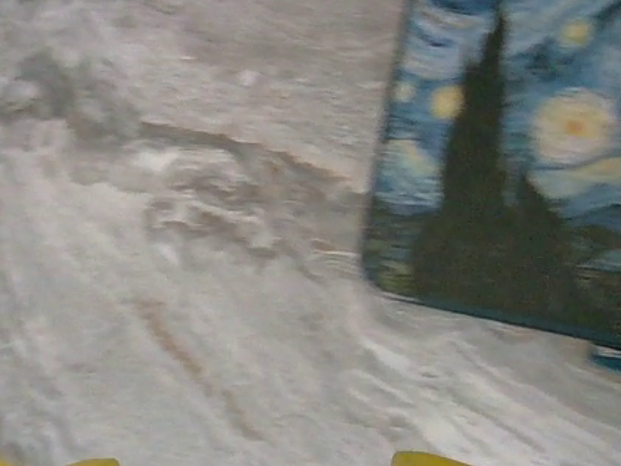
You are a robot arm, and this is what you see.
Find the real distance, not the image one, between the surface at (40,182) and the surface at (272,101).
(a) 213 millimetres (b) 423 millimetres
(a) 213 millimetres
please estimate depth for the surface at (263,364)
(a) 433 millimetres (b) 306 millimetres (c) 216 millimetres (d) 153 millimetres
(b) 306 millimetres
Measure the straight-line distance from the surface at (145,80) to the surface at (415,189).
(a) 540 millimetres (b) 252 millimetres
(b) 252 millimetres
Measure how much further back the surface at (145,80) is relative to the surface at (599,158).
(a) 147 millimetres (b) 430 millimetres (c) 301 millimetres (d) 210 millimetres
(d) 210 millimetres
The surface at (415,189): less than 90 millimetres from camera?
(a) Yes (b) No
(b) No
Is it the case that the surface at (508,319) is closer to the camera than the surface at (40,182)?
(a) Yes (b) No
(a) Yes
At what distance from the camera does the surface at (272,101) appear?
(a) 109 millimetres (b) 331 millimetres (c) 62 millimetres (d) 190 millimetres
(b) 331 millimetres
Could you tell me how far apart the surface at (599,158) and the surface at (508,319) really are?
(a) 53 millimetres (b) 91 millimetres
(a) 53 millimetres
